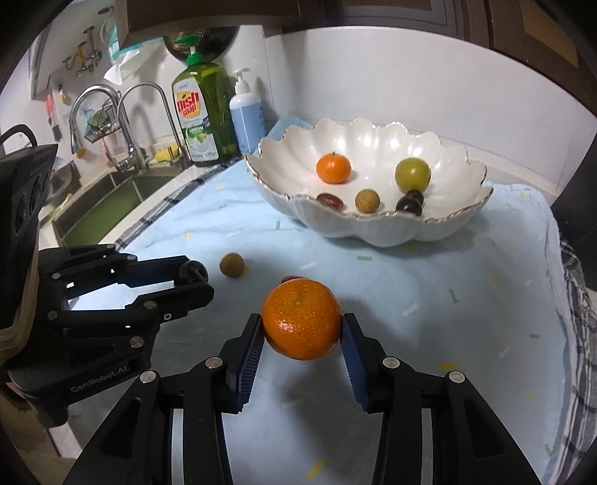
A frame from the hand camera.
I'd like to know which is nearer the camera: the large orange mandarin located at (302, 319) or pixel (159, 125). the large orange mandarin located at (302, 319)
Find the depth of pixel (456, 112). ~25.2 centimeters
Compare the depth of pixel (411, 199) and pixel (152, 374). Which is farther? pixel (411, 199)
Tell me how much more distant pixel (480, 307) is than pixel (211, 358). ~7.3 centimeters
